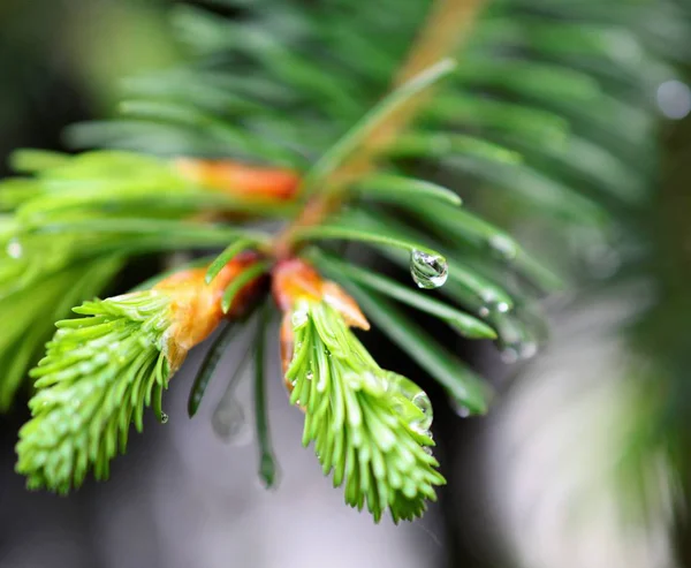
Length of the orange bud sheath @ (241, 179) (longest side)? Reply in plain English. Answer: That's around 13mm.
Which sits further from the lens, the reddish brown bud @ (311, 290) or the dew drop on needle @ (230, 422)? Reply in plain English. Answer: The dew drop on needle is the more distant one.
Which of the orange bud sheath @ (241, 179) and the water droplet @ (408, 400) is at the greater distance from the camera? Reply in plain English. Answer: The orange bud sheath is further away.
